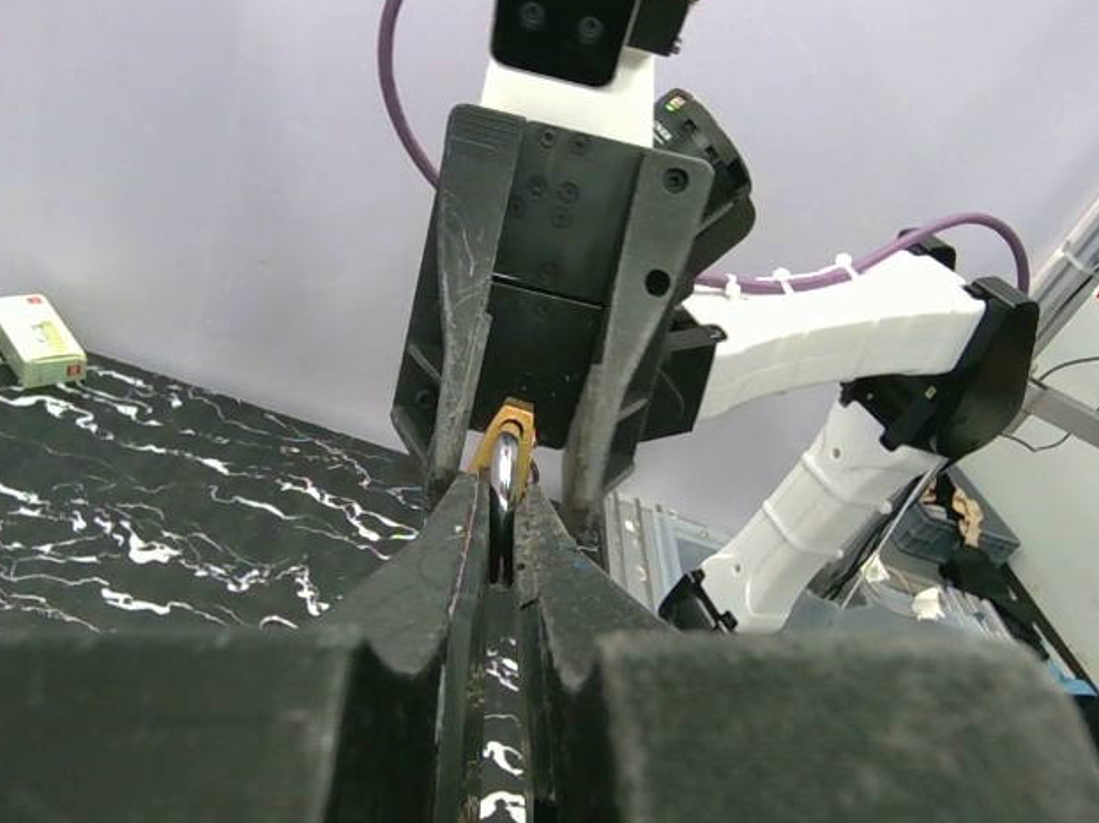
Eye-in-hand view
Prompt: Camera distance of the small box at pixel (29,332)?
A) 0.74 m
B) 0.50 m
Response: A

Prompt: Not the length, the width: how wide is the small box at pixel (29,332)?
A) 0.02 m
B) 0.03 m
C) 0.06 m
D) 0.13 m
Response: C

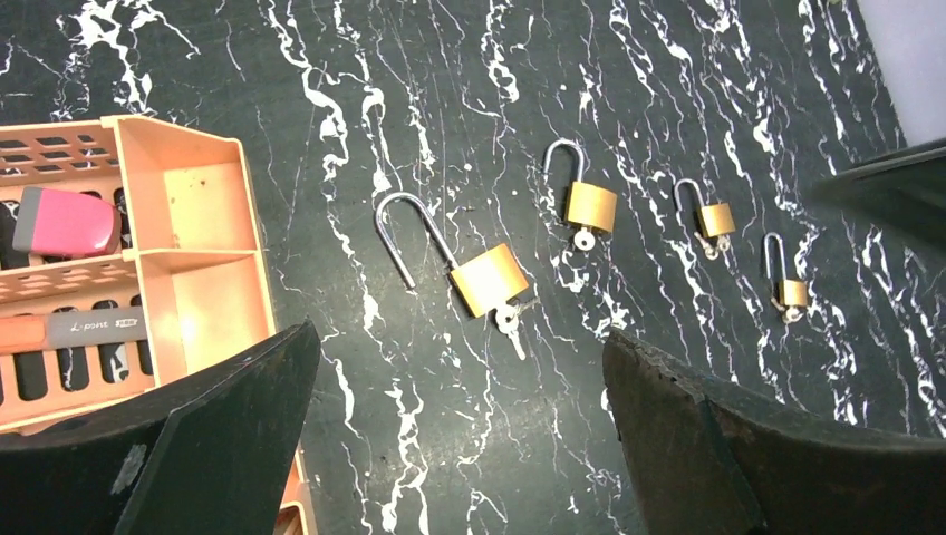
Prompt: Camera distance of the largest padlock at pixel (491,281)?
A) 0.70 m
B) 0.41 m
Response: B

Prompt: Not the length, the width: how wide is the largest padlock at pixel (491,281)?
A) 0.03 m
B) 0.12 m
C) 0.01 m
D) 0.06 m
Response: D

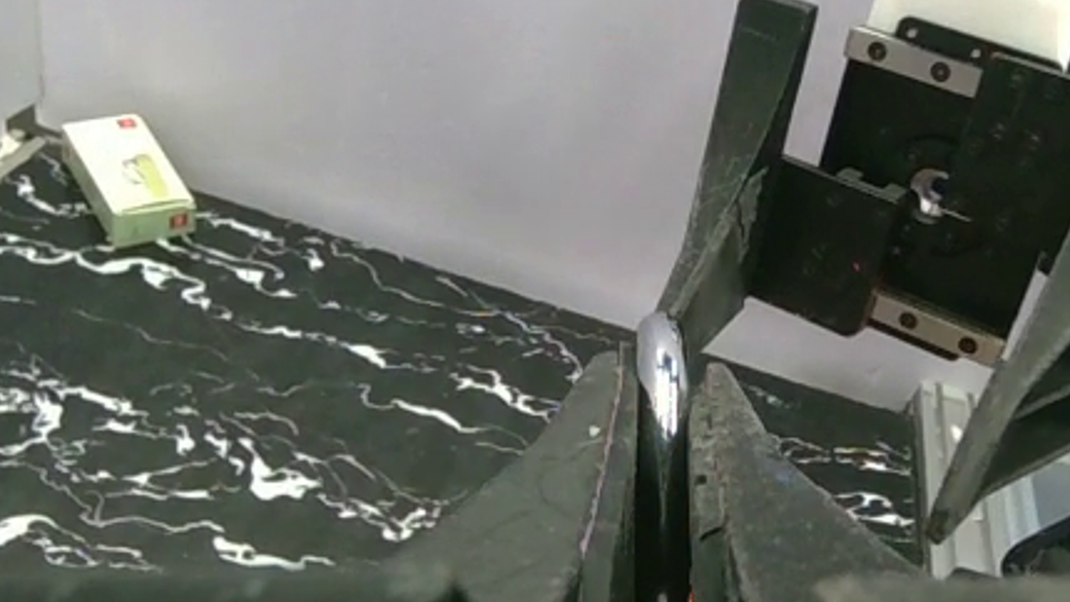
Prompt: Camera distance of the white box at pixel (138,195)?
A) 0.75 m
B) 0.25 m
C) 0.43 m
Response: A

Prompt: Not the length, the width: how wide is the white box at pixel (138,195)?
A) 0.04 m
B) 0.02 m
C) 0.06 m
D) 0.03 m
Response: C

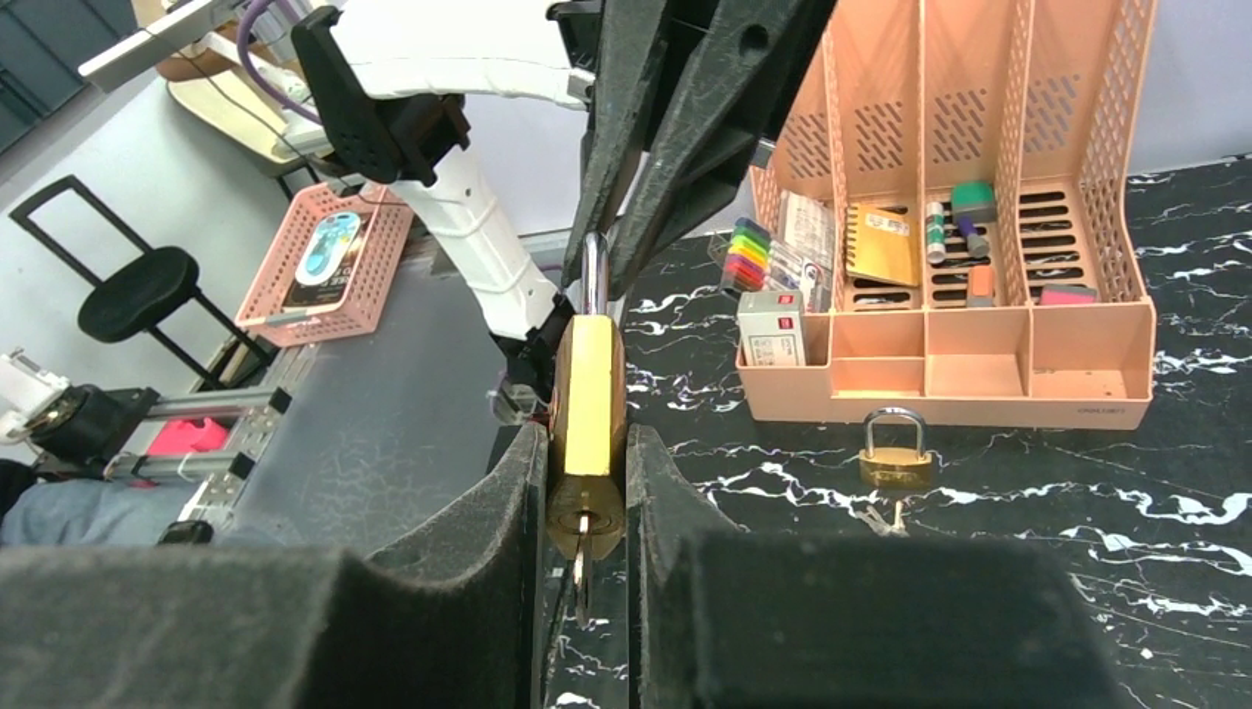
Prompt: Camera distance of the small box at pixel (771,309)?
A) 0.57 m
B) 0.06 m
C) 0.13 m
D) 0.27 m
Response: A

